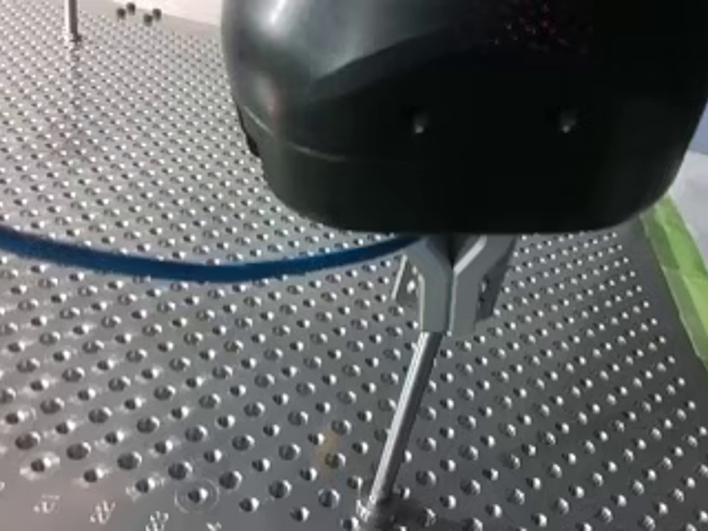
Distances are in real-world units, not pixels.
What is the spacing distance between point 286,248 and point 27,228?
0.145 metres

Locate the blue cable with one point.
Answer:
(144, 266)

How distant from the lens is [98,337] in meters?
0.329

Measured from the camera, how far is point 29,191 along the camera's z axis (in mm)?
428

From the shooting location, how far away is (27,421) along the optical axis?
279 millimetres

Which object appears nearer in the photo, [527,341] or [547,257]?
[527,341]

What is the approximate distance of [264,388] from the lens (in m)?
0.317

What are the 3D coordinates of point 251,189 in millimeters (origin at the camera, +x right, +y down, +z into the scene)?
(-73, -54, 488)

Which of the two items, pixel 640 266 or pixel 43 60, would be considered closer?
pixel 640 266

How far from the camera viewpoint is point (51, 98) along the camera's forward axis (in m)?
0.551

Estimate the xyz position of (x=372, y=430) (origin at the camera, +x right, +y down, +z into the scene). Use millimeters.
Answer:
(9, 76, 308)

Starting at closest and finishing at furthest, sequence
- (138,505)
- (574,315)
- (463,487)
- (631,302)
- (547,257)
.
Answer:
(138,505) < (463,487) < (574,315) < (631,302) < (547,257)

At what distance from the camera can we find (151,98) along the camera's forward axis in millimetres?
590

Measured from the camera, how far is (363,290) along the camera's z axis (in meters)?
0.402

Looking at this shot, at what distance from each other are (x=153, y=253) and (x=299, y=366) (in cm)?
12.1

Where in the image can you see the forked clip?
(452,279)

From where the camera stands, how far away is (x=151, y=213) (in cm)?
43.2

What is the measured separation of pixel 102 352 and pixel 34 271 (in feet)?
0.250

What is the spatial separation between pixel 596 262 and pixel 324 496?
0.305m
